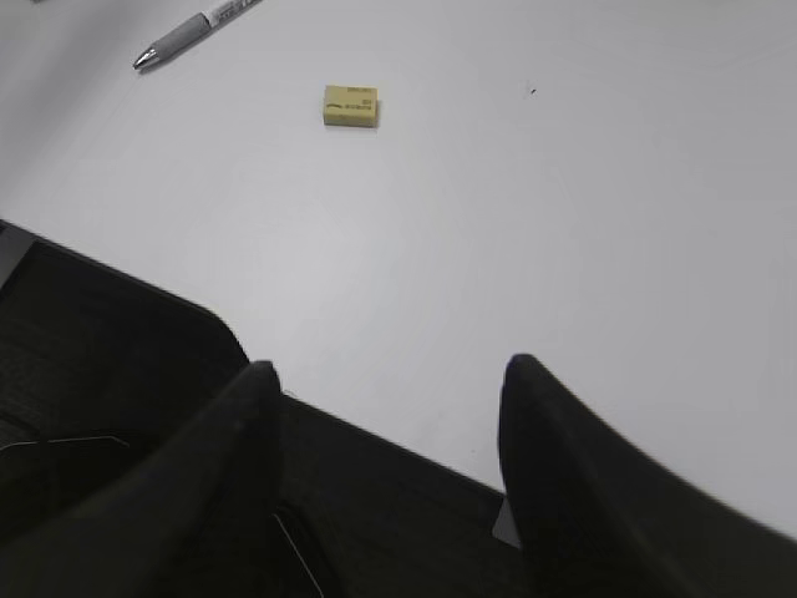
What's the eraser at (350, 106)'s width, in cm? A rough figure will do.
About 3cm, judging by the image.
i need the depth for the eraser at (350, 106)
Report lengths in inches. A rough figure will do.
The eraser at (350, 106) sits about 14in away.
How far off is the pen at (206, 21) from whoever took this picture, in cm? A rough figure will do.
That's 39cm.
